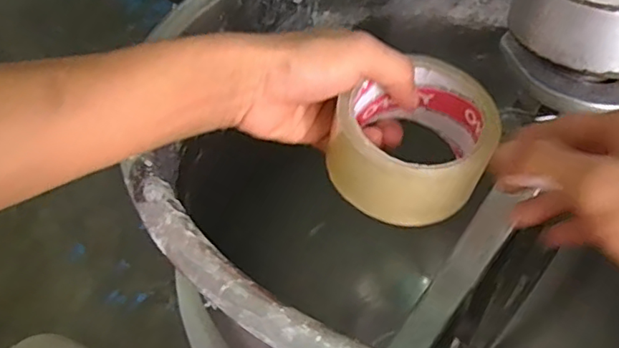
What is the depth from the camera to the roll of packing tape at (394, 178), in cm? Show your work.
Opposite edges: (327, 142), (499, 142)
Physical span parallel to the image plane ≈ 10.2 cm
Span in pixels = 499 - 327 = 172 px
Focal length ≈ 570 px
Distance = focal length × physical span / span in pixels = 570 × 10.2 / 172 = 33.8 cm
